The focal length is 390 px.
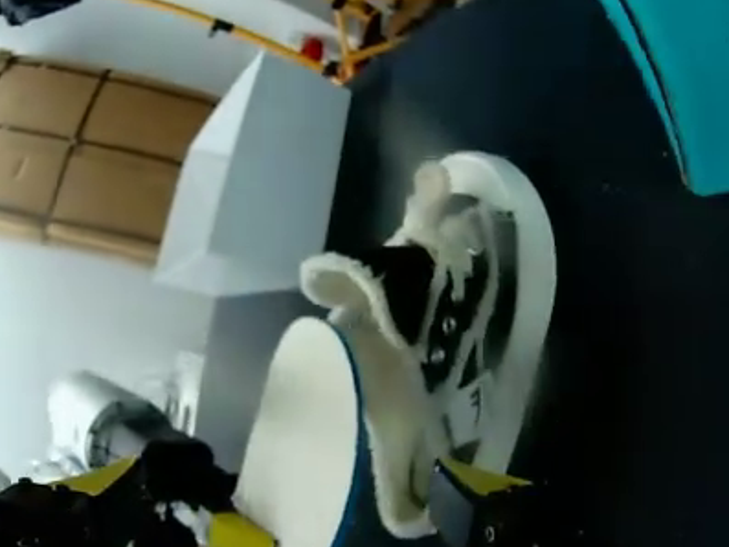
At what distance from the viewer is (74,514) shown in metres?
0.05

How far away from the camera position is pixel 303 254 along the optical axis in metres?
0.45

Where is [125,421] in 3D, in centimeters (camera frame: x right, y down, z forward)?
(-20.4, 12.5, 27.3)

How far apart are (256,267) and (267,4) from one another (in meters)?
2.00

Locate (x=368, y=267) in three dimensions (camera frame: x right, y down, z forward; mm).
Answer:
(2, -3, 175)

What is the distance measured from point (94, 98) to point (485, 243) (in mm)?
1686

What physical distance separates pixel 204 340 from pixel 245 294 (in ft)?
3.34

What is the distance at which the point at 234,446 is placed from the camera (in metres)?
0.52

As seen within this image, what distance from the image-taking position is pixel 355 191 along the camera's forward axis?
449 millimetres

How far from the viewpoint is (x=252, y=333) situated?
0.57 metres

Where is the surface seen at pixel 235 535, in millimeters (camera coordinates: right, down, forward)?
(-65, 141, 167)

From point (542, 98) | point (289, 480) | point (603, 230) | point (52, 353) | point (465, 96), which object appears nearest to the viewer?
point (289, 480)

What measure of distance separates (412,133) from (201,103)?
1.45 m

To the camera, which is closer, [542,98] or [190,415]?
[542,98]

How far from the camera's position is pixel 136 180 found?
129.1 cm

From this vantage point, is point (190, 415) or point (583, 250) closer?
point (583, 250)

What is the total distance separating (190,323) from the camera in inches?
58.36

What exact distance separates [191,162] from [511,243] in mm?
686

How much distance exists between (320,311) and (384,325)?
10.97 inches

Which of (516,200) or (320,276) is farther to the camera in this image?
(516,200)

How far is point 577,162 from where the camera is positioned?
9.27 inches

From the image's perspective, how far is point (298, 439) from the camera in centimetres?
17.7

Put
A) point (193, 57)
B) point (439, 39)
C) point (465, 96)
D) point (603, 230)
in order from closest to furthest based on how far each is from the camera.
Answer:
1. point (603, 230)
2. point (465, 96)
3. point (439, 39)
4. point (193, 57)
